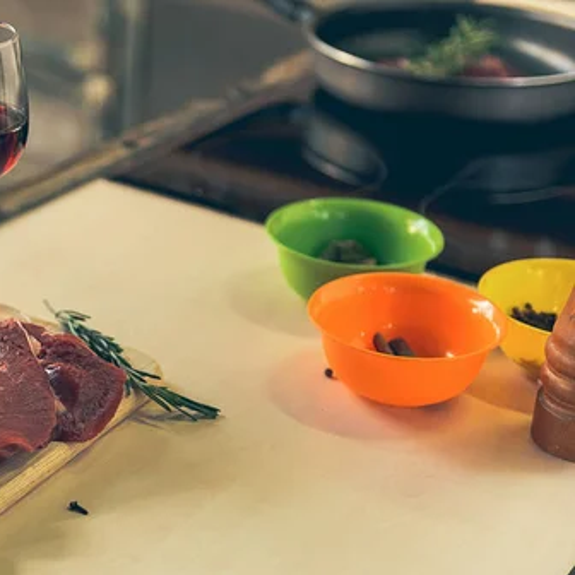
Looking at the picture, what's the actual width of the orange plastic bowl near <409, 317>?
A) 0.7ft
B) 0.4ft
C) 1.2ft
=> B
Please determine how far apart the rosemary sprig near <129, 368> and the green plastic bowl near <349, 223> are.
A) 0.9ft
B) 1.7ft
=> A
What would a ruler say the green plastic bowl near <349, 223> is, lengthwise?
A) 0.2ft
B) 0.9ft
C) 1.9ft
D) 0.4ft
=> D
